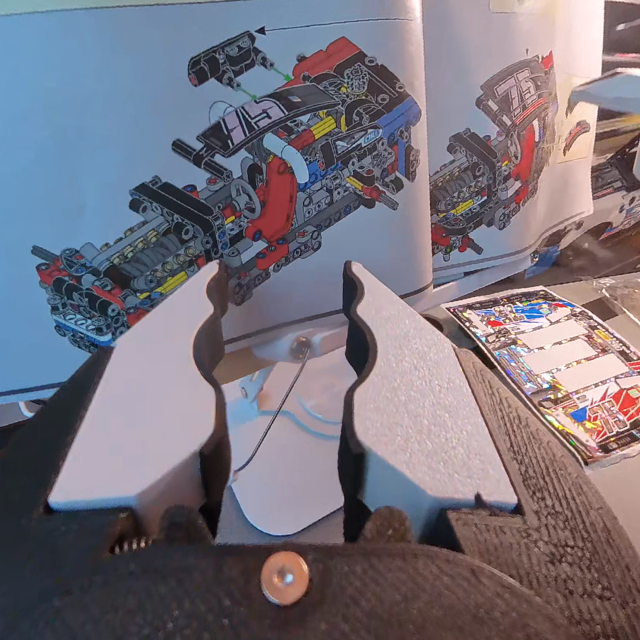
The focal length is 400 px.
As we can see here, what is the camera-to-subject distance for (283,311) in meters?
0.177

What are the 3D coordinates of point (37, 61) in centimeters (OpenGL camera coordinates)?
(-8.8, 8.0, -11.3)

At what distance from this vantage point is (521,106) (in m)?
0.243

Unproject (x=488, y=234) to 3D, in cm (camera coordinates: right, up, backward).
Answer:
(9.9, 5.2, -24.9)

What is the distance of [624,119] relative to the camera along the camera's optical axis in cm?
41.4

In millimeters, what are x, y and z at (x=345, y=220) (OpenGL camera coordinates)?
(10, 44, -176)

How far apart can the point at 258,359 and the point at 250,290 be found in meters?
0.040

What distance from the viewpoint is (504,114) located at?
0.236 m

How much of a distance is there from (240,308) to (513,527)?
12.7 cm

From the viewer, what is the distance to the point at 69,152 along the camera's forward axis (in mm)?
125

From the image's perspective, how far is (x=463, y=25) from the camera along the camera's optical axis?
0.205m

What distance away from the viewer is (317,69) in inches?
5.84

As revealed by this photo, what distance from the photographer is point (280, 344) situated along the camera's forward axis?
0.183m

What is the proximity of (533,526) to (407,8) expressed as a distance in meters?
0.182

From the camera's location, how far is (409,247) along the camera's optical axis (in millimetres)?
201
